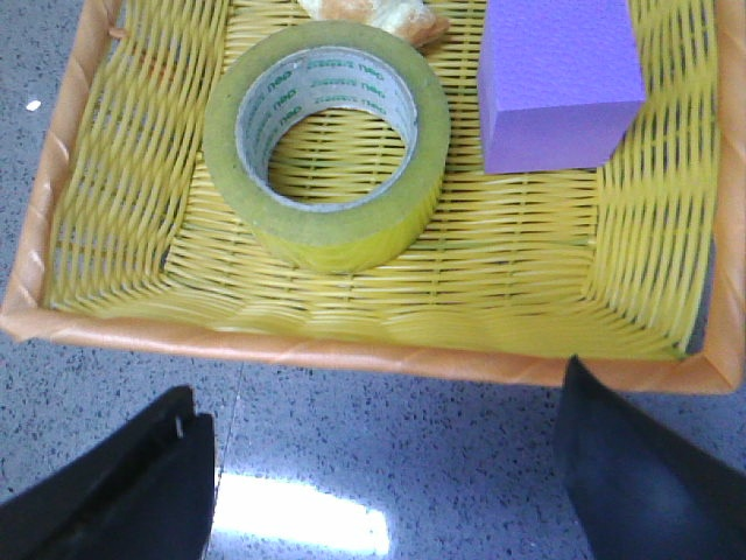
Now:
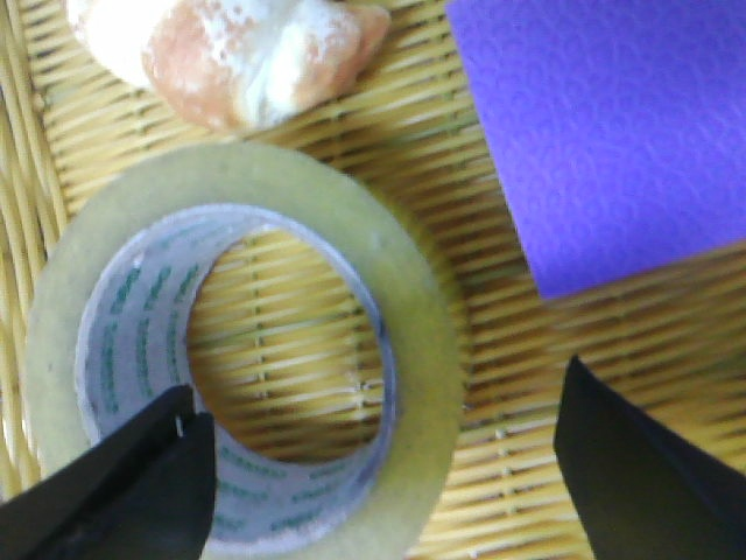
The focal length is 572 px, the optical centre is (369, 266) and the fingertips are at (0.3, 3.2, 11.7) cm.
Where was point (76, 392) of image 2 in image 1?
[238, 111]
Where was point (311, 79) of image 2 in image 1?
[406, 29]
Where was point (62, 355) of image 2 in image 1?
[238, 91]
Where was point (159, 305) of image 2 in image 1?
[277, 112]
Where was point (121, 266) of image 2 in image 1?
[289, 62]
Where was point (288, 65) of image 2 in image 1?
[397, 18]
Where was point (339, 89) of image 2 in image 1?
[416, 42]
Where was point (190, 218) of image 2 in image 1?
[334, 51]
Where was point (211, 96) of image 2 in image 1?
[357, 15]
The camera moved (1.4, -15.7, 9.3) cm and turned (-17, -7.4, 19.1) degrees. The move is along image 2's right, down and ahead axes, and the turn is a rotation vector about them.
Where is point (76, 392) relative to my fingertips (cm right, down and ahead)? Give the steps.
Match in image 1: (238, 111)
Lens distortion: small
Without the rotation = (238, 111) rotated by (17, 7.4, -19.1) degrees = (225, -35)
Shift in y = -35 - 392 = -427 px
Pixels from centre = -35 - 266 = -301 px
Depth = (focal length * move down - pixels from centre * move ahead) / shift = (572 * (-15.7) - (-301) * 9.3) / (-427) = (-8980.4 - (-2799.3)) / (-427) = -6181.1 / (-427) = 14.5 cm
Right of the camera = (x - centre x) * depth / focal length = (76 - 369) * 14.5 / 572 = -7.4 cm
Down from the camera = (y - centre y) * depth / focal length = (392 - 266) * 14.5 / 572 = 3.2 cm
From the fingertips = (right, down, depth) - fingertips = (-7.4, 3.2, 14.5) - (0.3, 3.2, 11.7) = (-7.7, 0.0, 2.8) cm
Between the fingers? no
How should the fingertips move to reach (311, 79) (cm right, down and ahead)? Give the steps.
Match in image 1: (406, 29)
Lens distortion: small
Without the rotation = (406, 29) rotated by (17, 7.4, -19.1) degrees = (366, -218)
Shift in y = -218 - 79 = -297 px
Pixels from centre = -218 - 266 = -484 px
Depth = (focal length * move down - pixels from centre * move ahead) / shift = (572 * (-15.7) - (-484) * 9.3) / (-297) = (-8980.4 - (-4501.2)) / (-297) = -4479.2 / (-297) = 15.1 cm
Right of the camera = (x - centre x) * depth / focal length = (311 - 369) * 15.1 / 572 = -1.5 cm
Down from the camera = (y - centre y) * depth / focal length = (79 - 266) * 15.1 / 572 = -4.9 cm
From the fingertips = (right, down, depth) - fingertips = (-1.5, -4.9, 15.1) - (0.3, 3.2, 11.7) = (-1.8, -8.1, 3.4) cm
Between the fingers? no
